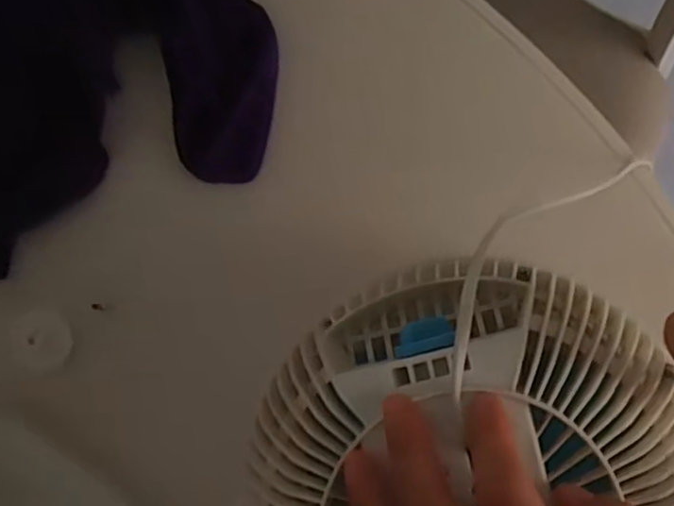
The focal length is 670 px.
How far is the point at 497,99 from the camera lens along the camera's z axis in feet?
1.28

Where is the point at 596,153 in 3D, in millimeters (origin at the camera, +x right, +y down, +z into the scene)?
(149, -58, 371)

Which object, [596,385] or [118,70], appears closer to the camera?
[596,385]

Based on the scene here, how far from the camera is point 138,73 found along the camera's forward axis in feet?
1.37

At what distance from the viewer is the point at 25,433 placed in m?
0.43

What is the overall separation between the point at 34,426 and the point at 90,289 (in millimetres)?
86

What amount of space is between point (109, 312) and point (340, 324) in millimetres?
163

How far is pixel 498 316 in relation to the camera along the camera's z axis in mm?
300

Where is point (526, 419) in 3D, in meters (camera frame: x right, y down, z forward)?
(0.071, 0.062, 0.236)

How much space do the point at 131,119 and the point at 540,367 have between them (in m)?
0.28

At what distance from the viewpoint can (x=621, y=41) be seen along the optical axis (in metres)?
0.68

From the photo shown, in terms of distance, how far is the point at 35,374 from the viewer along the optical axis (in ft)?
1.37

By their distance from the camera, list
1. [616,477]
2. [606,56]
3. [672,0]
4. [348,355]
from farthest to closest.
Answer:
1. [606,56]
2. [672,0]
3. [348,355]
4. [616,477]

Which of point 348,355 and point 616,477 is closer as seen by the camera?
point 616,477

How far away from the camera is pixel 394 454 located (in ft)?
0.76

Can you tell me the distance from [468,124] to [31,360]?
28.3 cm

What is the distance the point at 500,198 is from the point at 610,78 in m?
0.38

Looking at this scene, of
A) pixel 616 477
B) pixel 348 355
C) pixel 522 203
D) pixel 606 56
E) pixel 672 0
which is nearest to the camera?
pixel 616 477

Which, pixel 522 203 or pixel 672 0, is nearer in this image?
pixel 522 203

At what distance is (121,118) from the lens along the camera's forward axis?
1.379ft

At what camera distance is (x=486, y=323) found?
299 mm

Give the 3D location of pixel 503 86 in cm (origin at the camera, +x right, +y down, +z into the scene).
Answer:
(9.8, -9.5, 38.7)

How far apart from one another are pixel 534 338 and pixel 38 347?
0.964ft
